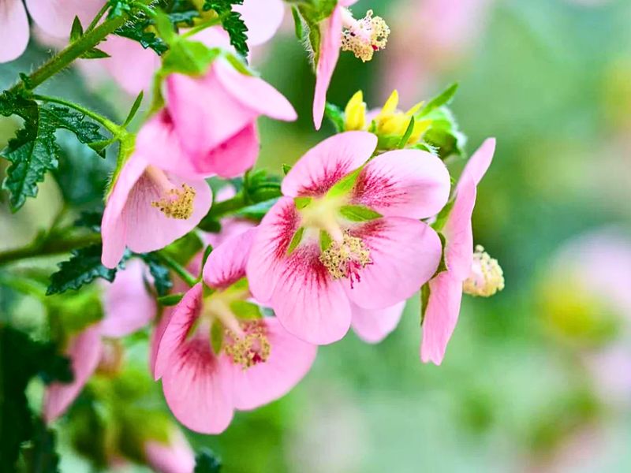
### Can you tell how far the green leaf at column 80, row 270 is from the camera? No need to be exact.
23 cm or so.

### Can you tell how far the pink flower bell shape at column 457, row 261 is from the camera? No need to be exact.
22 cm or so.

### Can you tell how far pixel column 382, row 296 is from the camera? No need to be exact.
22 cm or so.

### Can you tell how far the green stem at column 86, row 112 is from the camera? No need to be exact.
21 cm or so.

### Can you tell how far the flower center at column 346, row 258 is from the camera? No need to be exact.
23 cm or so.

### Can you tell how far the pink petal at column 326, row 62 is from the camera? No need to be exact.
21 cm or so.

